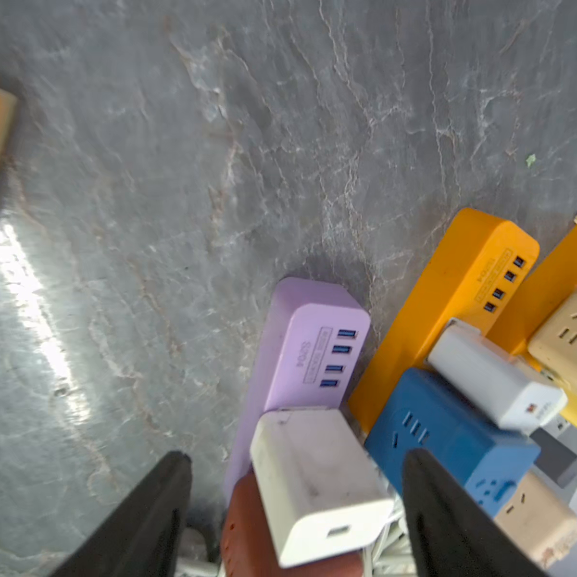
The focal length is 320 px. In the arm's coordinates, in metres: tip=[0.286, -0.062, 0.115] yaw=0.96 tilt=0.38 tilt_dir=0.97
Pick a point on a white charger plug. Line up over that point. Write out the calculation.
White charger plug: at (317, 487)
Where the gripper would land: (221, 301)
Offset right in the image ≈ 0.023 m
Offset up in the image ≈ -0.055 m
Image right, in the arm's axes = (cos(yaw), sin(yaw)) = (cos(0.96), sin(0.96)) = (0.574, 0.819)
Image up, in the arm's axes = (-sin(yaw), cos(yaw)) = (-0.819, 0.574)
Move = offset right × image right + offset up × image up = 0.023 × (0.574, 0.819) + (-0.055) × (-0.819, 0.574) = (0.058, -0.013) m
New position = tip + move = (0.286, -0.062) + (0.058, -0.013) = (0.344, -0.075) m
Length of the move = √(0.058² + (-0.013)²) = 0.059 m
Lined up before the move (within 0.02 m)? 0.059 ≥ 0.02, so no
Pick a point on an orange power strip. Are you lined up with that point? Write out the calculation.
Orange power strip: at (449, 299)
Where the gripper would land: (221, 301)
Offset right in the image ≈ 0.129 m
Offset up in the image ≈ -0.006 m
Image right, in the arm's axes = (cos(yaw), sin(yaw)) = (cos(0.96), sin(0.96)) = (0.574, 0.819)
Image up, in the arm's axes = (-sin(yaw), cos(yaw)) = (-0.819, 0.574)
Move = offset right × image right + offset up × image up = 0.129 × (0.574, 0.819) + (-0.006) × (-0.819, 0.574) = (0.079, 0.102) m
New position = tip + move = (0.286, -0.062) + (0.079, 0.102) = (0.365, 0.040) m
Length of the move = √(0.079² + 0.102²) = 0.129 m
Lined up (within 0.02 m)? 0.129 ≥ 0.02, so no
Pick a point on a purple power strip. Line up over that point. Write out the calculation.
Purple power strip: at (305, 350)
Where the gripper would land: (221, 301)
Offset right in the image ≈ 0.036 m
Offset up in the image ≈ -0.019 m
Image right, in the arm's axes = (cos(yaw), sin(yaw)) = (cos(0.96), sin(0.96)) = (0.574, 0.819)
Image up, in the arm's axes = (-sin(yaw), cos(yaw)) = (-0.819, 0.574)
Move = offset right × image right + offset up × image up = 0.036 × (0.574, 0.819) + (-0.019) × (-0.819, 0.574) = (0.036, 0.019) m
New position = tip + move = (0.286, -0.062) + (0.036, 0.019) = (0.322, -0.043) m
Length of the move = √(0.036² + 0.019²) = 0.041 m
Lined up before the move (within 0.02 m)? 0.041 ≥ 0.02, so no
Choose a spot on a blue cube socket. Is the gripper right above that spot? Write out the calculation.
Blue cube socket: at (440, 440)
Where the gripper would land: (221, 301)
Offset right in the image ≈ 0.094 m
Offset up in the image ≈ -0.058 m
Image right, in the arm's axes = (cos(yaw), sin(yaw)) = (cos(0.96), sin(0.96)) = (0.574, 0.819)
Image up, in the arm's axes = (-sin(yaw), cos(yaw)) = (-0.819, 0.574)
Move = offset right × image right + offset up × image up = 0.094 × (0.574, 0.819) + (-0.058) × (-0.819, 0.574) = (0.101, 0.044) m
New position = tip + move = (0.286, -0.062) + (0.101, 0.044) = (0.387, -0.018) m
Length of the move = √(0.101² + 0.044²) = 0.110 m
Lined up (within 0.02 m)? 0.110 ≥ 0.02, so no
